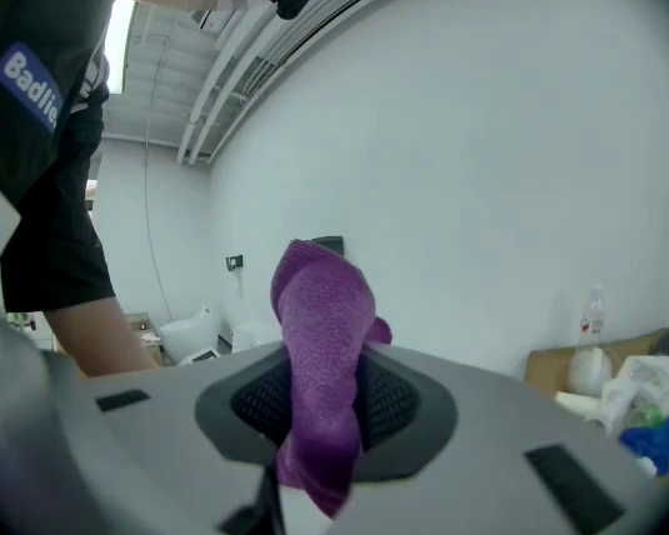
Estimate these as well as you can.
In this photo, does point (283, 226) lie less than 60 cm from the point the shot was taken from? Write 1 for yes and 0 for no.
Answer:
0
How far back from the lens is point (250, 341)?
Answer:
96.4 cm
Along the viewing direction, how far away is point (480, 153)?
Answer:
47.4 cm
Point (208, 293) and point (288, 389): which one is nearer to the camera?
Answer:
point (288, 389)
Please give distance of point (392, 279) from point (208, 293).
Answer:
247.0 cm
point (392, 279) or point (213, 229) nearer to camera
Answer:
point (392, 279)
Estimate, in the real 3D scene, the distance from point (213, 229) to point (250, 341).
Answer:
186.2 cm
